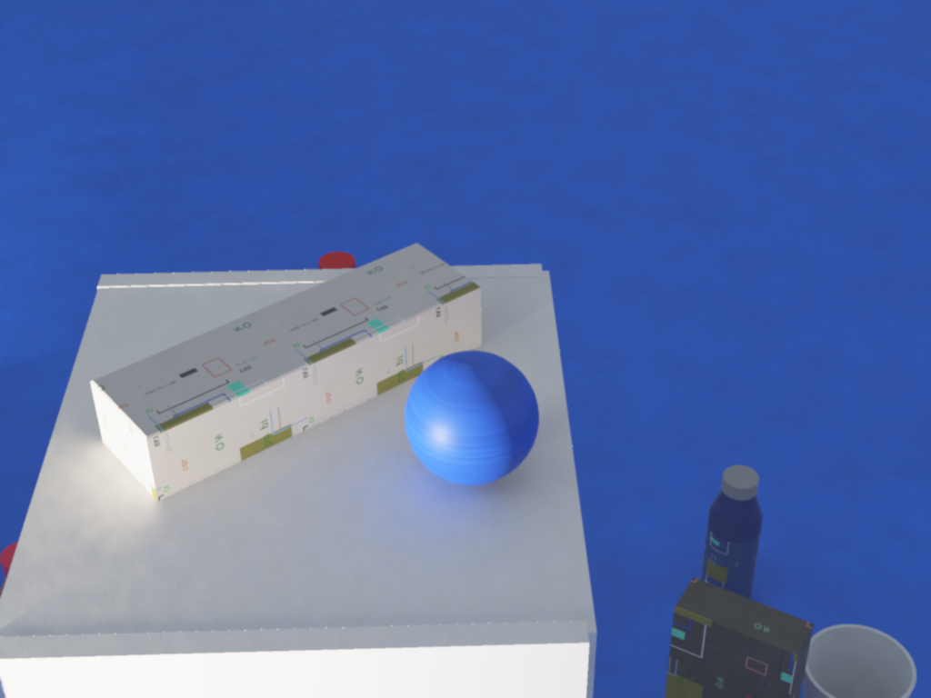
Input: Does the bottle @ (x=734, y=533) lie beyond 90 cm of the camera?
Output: yes
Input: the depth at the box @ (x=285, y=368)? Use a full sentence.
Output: The estimated depth of the box @ (x=285, y=368) from the camera is 62.7 cm.
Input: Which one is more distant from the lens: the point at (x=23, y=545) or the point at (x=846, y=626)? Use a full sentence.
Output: Between the point at (x=23, y=545) and the point at (x=846, y=626), the one lying at greater depth is the point at (x=846, y=626).
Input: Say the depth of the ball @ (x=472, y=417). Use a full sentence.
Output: Measured from the camera, the ball @ (x=472, y=417) is 58.1 cm away.
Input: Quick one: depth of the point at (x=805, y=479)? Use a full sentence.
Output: Relative to the camera, the point at (x=805, y=479) sits at a depth of 141.2 cm.
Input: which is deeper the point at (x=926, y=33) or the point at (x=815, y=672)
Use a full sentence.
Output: Ranking the point at (x=926, y=33) and the point at (x=815, y=672) by depth, the farther comes out as the point at (x=926, y=33).
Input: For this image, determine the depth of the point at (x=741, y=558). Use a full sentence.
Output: In camera coordinates, the point at (x=741, y=558) has a depth of 123.6 cm.
